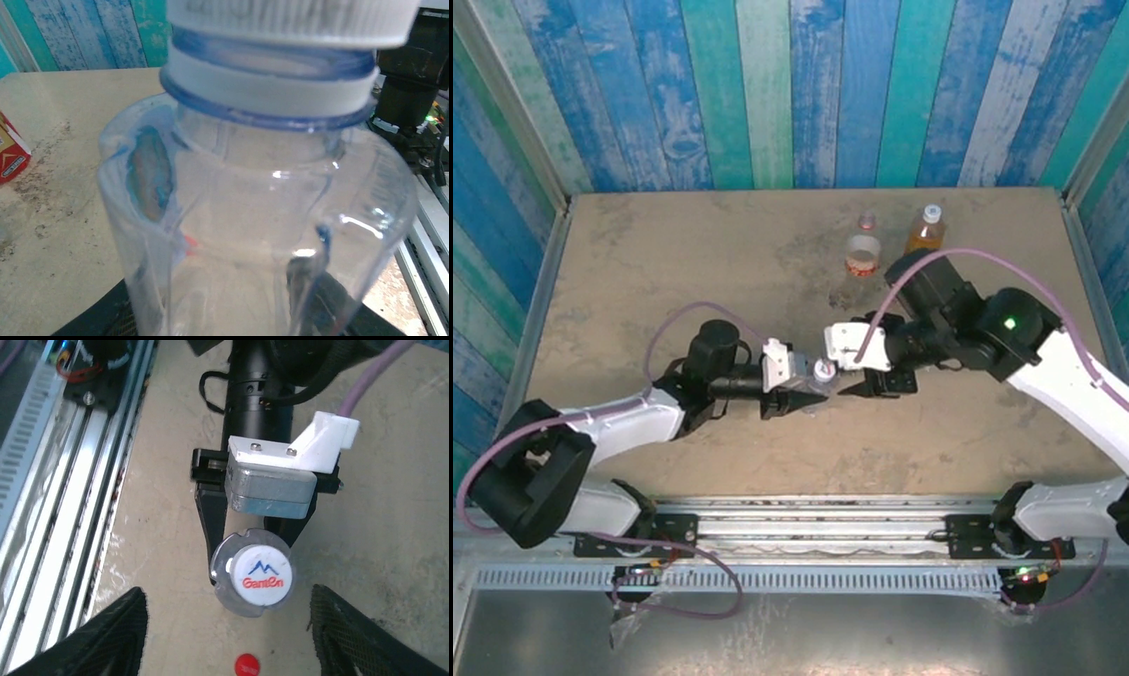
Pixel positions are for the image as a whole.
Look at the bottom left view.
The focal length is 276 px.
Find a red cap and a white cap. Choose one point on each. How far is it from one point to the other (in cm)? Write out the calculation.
Red cap: pixel (246, 664), depth ≈ 33.6 cm
White cap: pixel (260, 575), depth ≈ 14.3 cm
Difference in the image plane ≈ 16.0 cm
Depth difference = 33.6 − 14.3 = 19.3 cm
Total distance = √(difference in the image plane² + depth difference²) = √(16.0² + 19.3²) = 25.1 cm
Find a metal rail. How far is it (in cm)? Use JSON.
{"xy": [63, 480], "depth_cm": 35.4}
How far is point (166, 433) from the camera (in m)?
0.403
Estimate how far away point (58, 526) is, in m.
0.339
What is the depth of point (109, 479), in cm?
37.0
